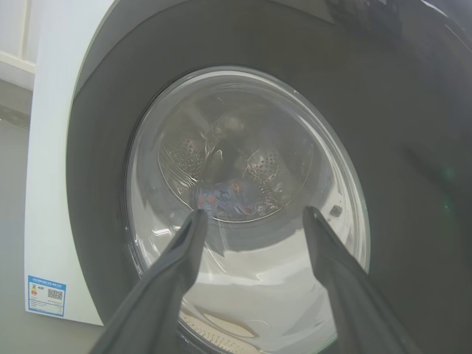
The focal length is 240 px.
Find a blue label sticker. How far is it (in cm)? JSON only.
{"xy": [46, 291], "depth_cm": 42.5}
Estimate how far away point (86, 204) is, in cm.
29.6
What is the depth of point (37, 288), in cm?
41.9
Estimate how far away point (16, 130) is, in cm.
84.4
